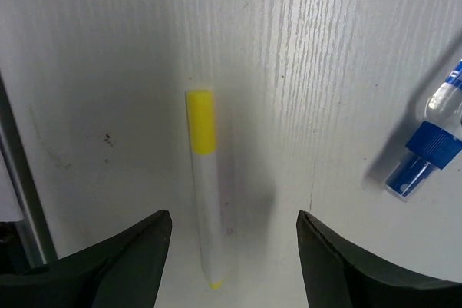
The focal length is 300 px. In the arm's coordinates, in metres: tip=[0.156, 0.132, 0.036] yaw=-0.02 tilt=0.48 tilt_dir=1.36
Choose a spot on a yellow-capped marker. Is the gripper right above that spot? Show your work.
Yellow-capped marker: pixel (200, 113)
Spot straight below the gripper: (230, 193)
Error right in the picture ≈ -0.014 m
Error up in the picture ≈ 0.047 m
Picture right, in the arm's axes = (cos(yaw), sin(yaw)) = (cos(-0.02), sin(-0.02)) = (1.000, -0.020)
Picture up, in the arm's axes = (-sin(yaw), cos(yaw)) = (0.020, 1.000)
Move = error right × picture right + error up × picture up = -0.014 × (1.000, -0.020) + 0.047 × (0.020, 1.000) = (-0.013, 0.047) m
New position = tip + move = (0.156, 0.132) + (-0.013, 0.047) = (0.143, 0.179) m
Length of the move = √((-0.013)² + 0.047²) = 0.049 m
Lined up (within 0.02 m)? 0.049 ≥ 0.02, so no
